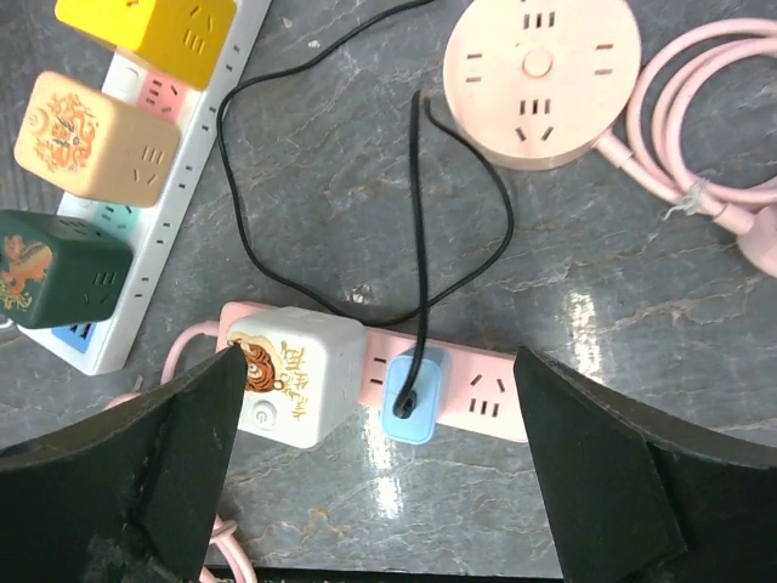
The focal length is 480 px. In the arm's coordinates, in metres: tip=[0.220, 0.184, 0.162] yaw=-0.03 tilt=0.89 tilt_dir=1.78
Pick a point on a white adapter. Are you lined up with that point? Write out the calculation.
White adapter: pixel (304, 355)
Going straight down, the gripper lands at: (450, 324)
Offset right in the image ~ -0.055 m
Offset up in the image ~ -0.009 m
Image right, in the arm's axes = (cos(yaw), sin(yaw)) = (cos(-0.03), sin(-0.03)) = (1.000, -0.030)
Image up, in the arm's axes = (-sin(yaw), cos(yaw)) = (0.030, 1.000)
Move = offset right * image right + offset up * image up = -0.055 * (1.000, -0.030) + (-0.009) * (0.030, 1.000) = (-0.055, -0.007) m
Target = tip + move = (0.220, 0.184) + (-0.055, -0.007) = (0.165, 0.177) m
Length of the move = sqrt((-0.055)**2 + (-0.007)**2) = 0.055 m
Lined up (within 0.02 m)? 0.055 >= 0.02, so no
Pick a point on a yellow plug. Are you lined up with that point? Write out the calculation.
Yellow plug: pixel (176, 37)
Going straight down, the gripper lands at: (450, 324)
Offset right in the image ~ -0.139 m
Offset up in the image ~ 0.161 m
Image right, in the arm's axes = (cos(yaw), sin(yaw)) = (cos(-0.03), sin(-0.03)) = (1.000, -0.030)
Image up, in the arm's axes = (-sin(yaw), cos(yaw)) = (0.030, 1.000)
Move = offset right * image right + offset up * image up = -0.139 * (1.000, -0.030) + 0.161 * (0.030, 1.000) = (-0.134, 0.165) m
Target = tip + move = (0.220, 0.184) + (-0.134, 0.165) = (0.086, 0.349) m
Length of the move = sqrt((-0.134)**2 + 0.165**2) = 0.213 m
Lined up (within 0.02 m)? 0.213 >= 0.02, so no
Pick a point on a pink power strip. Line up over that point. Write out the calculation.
Pink power strip: pixel (481, 401)
Going straight down, the gripper lands at: (450, 324)
Offset right in the image ~ 0.021 m
Offset up in the image ~ -0.040 m
Image right, in the arm's axes = (cos(yaw), sin(yaw)) = (cos(-0.03), sin(-0.03)) = (1.000, -0.030)
Image up, in the arm's axes = (-sin(yaw), cos(yaw)) = (0.030, 1.000)
Move = offset right * image right + offset up * image up = 0.021 * (1.000, -0.030) + (-0.040) * (0.030, 1.000) = (0.020, -0.041) m
Target = tip + move = (0.220, 0.184) + (0.020, -0.041) = (0.240, 0.143) m
Length of the move = sqrt(0.020**2 + (-0.041)**2) = 0.046 m
Lined up already (within 0.02 m)? 0.046 >= 0.02, so no
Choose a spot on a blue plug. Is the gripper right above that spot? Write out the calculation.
Blue plug: pixel (417, 430)
Going straight down, the gripper lands at: (450, 324)
Offset right in the image ~ -0.006 m
Offset up in the image ~ -0.046 m
Image right, in the arm's axes = (cos(yaw), sin(yaw)) = (cos(-0.03), sin(-0.03)) = (1.000, -0.030)
Image up, in the arm's axes = (-sin(yaw), cos(yaw)) = (0.030, 1.000)
Move = offset right * image right + offset up * image up = -0.006 * (1.000, -0.030) + (-0.046) * (0.030, 1.000) = (-0.007, -0.046) m
Target = tip + move = (0.220, 0.184) + (-0.007, -0.046) = (0.213, 0.138) m
Length of the move = sqrt((-0.007)**2 + (-0.046)**2) = 0.047 m
Lined up (within 0.02 m)? 0.047 >= 0.02, so no
